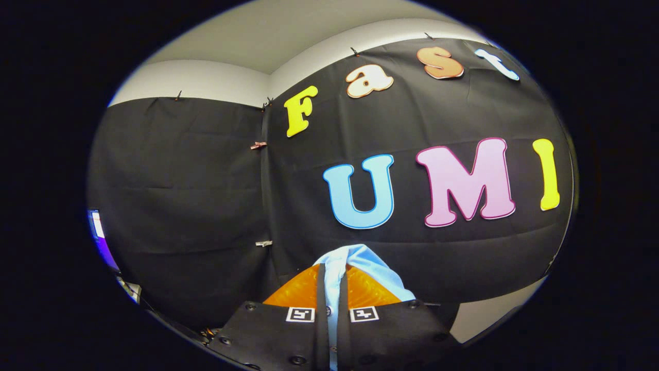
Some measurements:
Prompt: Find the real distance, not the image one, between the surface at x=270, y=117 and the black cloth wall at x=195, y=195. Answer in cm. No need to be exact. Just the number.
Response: 84

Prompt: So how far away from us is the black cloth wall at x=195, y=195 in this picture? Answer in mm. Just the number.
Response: 689

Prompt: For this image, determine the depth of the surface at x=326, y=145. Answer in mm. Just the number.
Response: 792

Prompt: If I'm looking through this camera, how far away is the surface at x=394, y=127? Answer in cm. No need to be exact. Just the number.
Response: 60

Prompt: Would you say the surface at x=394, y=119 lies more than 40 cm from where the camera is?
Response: Yes

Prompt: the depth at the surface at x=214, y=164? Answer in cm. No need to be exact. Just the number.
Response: 82

